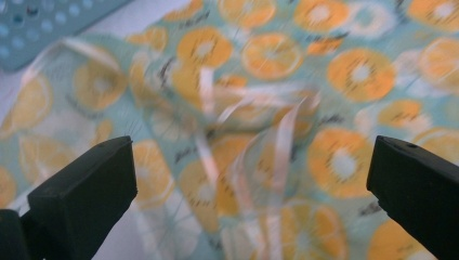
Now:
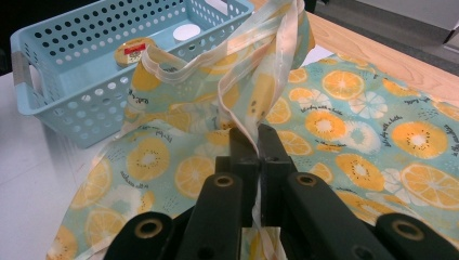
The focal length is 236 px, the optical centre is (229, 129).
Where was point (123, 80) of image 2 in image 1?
out of view
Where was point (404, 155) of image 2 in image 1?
[427, 32]
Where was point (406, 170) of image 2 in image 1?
[429, 49]
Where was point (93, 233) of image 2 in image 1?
[31, 166]
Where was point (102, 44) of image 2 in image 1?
out of view
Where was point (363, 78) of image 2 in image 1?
out of view
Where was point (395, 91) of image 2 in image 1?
out of view
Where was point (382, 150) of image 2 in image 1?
[397, 29]
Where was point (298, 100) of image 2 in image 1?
out of view
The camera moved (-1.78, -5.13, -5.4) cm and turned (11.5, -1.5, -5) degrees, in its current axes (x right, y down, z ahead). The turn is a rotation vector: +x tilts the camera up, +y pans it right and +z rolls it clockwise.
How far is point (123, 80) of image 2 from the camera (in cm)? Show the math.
In image 1: out of view, so can't triangulate
Estimated depth ≈ 26.8 cm
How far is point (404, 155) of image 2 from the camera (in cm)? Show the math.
In image 1: (427, 32)
Lens distortion: small
Without the rotation = (427, 32) rotated by (-11.5, 1.5, 5) degrees = (432, 99)
Shift in y = 99 − 155 = -56 px
Pixels from centre = 99 − 129 = -30 px
Depth = (focal length × move down − pixels from centre × move ahead) ÷ shift = (236 × (-5.13) − (-30) × (-5.4)) ÷ (-56) = (-1210.68 − 162) ÷ (-56) = -1372.68 ÷ (-56) = 24.5 cm
